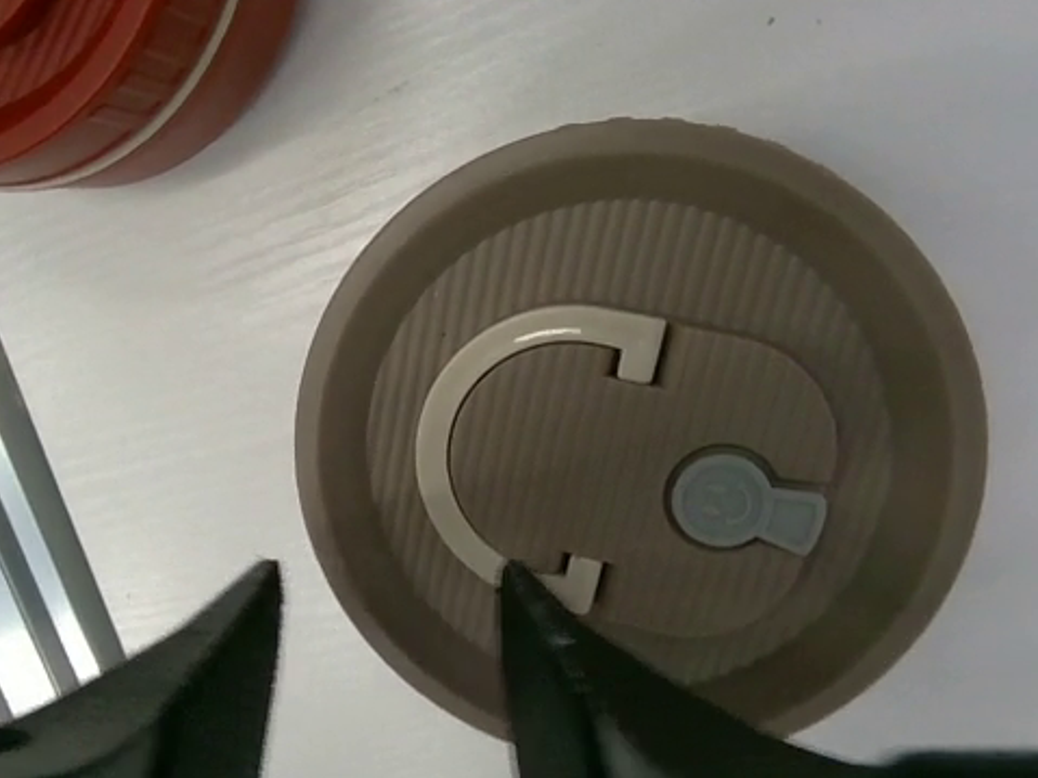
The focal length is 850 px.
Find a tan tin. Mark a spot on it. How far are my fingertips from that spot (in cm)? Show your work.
Where the fingertips would meet: at (385, 575), depth ≈ 14.9 cm
Tan tin: at (841, 258), depth ≈ 12.9 cm
Ahead = object depth - fingertip depth = 12.9 - 14.9 = -2.0 cm
Right of the fingertips ≈ 7.0 cm
Down from the fingertips ≈ -5.1 cm
Straight-line distance = sqrt(ahead^2 + right^2 + down^2) = sqrt((-2.0)^2 + 7.0^2 + (-5.1)^2) = 8.9 cm
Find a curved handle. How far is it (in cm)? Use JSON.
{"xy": [436, 434], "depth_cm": 15.1}
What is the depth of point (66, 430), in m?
0.239
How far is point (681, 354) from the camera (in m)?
0.138
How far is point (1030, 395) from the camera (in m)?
0.180
